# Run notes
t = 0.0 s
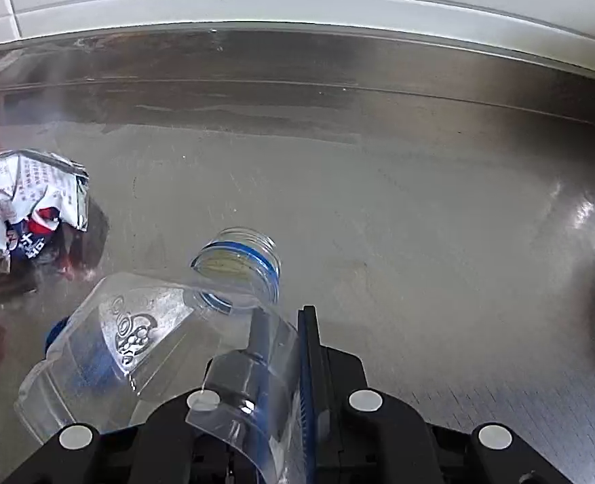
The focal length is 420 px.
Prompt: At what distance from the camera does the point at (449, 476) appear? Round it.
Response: 7 cm or so.

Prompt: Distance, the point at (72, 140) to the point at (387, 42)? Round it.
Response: 26 cm or so.

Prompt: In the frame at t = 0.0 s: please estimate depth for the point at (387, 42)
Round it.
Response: Maybe 30 cm.

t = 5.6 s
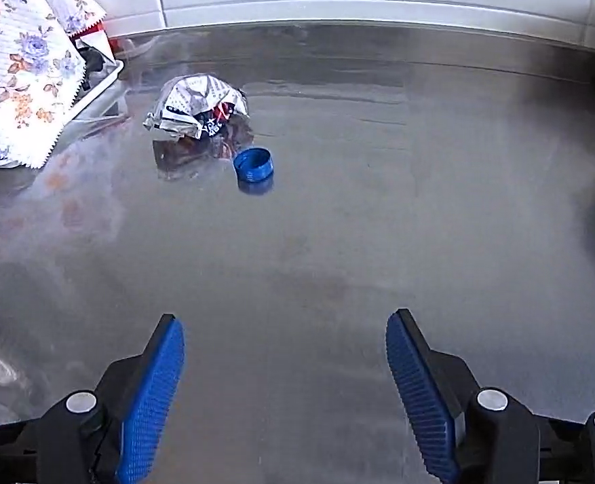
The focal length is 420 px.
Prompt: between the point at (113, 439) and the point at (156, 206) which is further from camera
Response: The point at (156, 206) sits farther back.

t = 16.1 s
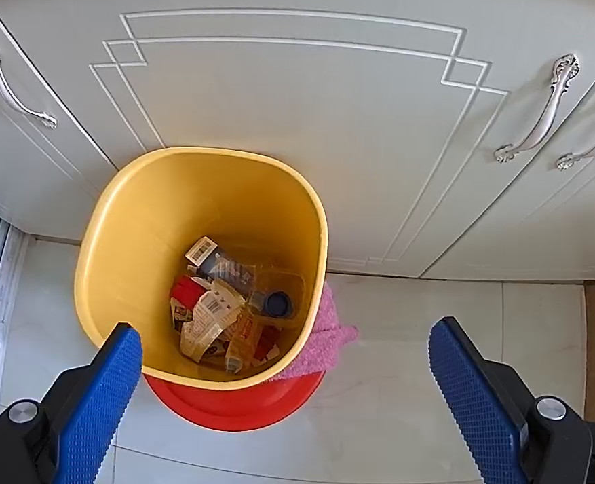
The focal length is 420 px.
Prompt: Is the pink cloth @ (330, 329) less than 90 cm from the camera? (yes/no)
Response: yes

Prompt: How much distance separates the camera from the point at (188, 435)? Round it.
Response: Maybe 76 cm.

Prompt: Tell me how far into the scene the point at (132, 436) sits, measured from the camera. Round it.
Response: The camera is 76 cm from the point at (132, 436).

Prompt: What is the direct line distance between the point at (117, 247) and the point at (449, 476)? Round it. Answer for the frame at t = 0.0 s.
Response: Looks like 21 cm.

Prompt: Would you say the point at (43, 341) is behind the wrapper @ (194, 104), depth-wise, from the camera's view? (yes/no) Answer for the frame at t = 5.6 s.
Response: no

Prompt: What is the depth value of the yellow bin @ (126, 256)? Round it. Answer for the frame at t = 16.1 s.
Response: The camera is 43 cm from the yellow bin @ (126, 256).

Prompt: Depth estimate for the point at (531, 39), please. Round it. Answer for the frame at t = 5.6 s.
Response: That's 44 cm.

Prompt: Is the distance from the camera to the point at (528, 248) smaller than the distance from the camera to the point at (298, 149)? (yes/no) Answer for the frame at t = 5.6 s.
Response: yes

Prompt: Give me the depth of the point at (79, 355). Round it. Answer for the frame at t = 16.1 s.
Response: It's roughly 81 cm from the lens.

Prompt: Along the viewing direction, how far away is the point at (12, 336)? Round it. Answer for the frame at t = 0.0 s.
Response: 18 cm or so.

